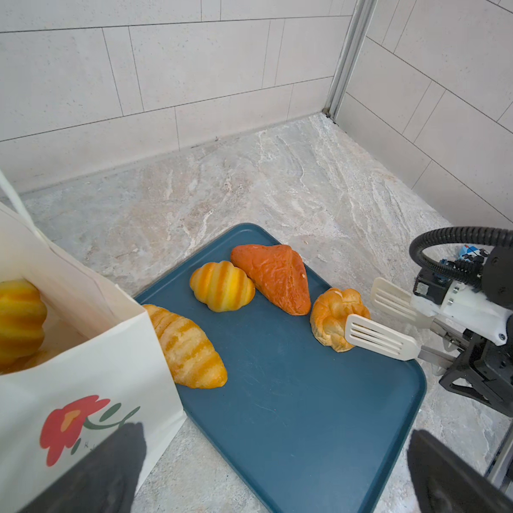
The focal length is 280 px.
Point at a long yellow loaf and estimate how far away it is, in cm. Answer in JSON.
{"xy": [193, 358], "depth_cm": 33.6}
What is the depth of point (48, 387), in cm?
11.7
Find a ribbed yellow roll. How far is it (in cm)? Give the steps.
Position in the image: (221, 285)
Edge pixels: (203, 265), (239, 308)
Size in pixels = √((239 − 203)² + (308 − 265)²) = 56 px
Actual size ≈ 7.5 cm
Depth = focal length × actual size ÷ size in pixels = 280 × 7.5 ÷ 56 = 37.5 cm
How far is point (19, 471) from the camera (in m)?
0.118
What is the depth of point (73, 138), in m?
0.480
